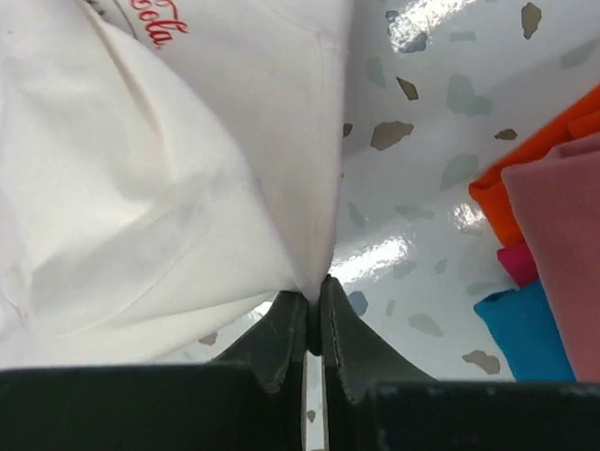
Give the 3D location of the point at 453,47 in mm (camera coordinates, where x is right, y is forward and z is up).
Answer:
(64, 190, 74)

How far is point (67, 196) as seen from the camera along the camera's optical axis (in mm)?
216

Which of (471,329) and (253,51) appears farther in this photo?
(471,329)

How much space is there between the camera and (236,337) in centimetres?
29.5

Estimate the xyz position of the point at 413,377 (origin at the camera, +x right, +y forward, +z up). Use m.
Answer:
(0.008, 0.033, -0.011)

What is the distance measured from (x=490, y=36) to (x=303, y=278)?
129 millimetres

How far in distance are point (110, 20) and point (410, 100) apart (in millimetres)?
139

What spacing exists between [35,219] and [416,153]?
0.600 feet

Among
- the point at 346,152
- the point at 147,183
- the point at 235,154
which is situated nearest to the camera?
the point at 235,154

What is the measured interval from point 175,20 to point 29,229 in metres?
0.121

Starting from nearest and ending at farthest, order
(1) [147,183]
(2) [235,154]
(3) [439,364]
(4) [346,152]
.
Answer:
1. (2) [235,154]
2. (1) [147,183]
3. (4) [346,152]
4. (3) [439,364]

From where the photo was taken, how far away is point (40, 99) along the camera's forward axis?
0.700 ft

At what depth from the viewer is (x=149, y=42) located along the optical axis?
207mm

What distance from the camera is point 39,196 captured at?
0.731 ft

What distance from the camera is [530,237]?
0.144m

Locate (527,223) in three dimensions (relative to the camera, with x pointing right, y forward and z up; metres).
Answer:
(0.072, 0.143, 0.001)

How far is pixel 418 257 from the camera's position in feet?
0.754

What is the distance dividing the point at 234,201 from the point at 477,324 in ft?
0.464

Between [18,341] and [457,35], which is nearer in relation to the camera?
[457,35]

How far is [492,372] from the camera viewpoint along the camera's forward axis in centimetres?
3.3

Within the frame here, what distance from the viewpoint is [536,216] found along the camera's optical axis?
0.456 feet

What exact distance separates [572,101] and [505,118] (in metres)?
0.026

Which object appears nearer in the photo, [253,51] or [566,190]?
[566,190]
